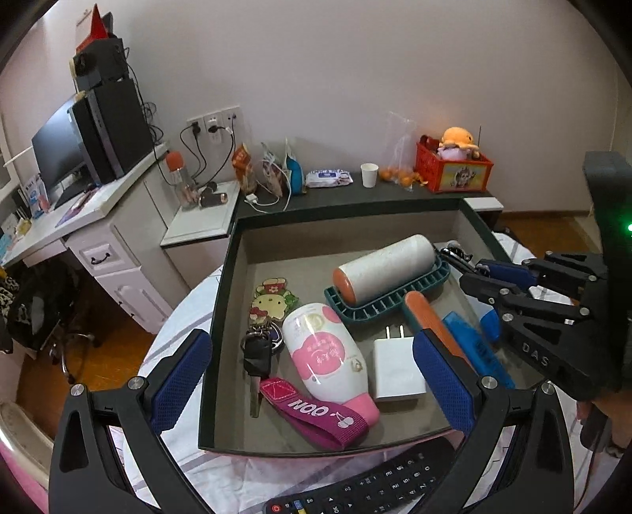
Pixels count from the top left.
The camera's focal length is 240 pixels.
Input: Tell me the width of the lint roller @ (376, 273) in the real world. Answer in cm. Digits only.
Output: 3.9
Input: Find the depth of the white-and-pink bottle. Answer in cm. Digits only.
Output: 15.7
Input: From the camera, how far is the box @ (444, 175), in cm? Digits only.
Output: 85.2
